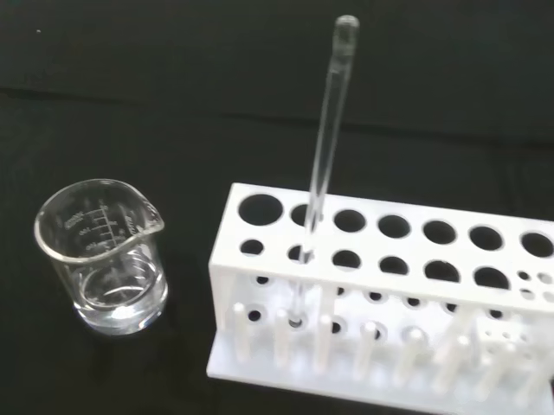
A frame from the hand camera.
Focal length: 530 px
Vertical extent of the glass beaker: 99 mm.
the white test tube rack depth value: 397 mm.
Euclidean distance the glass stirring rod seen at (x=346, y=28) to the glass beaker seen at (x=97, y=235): 257 mm.
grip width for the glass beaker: 71 mm.
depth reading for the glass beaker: 384 mm.
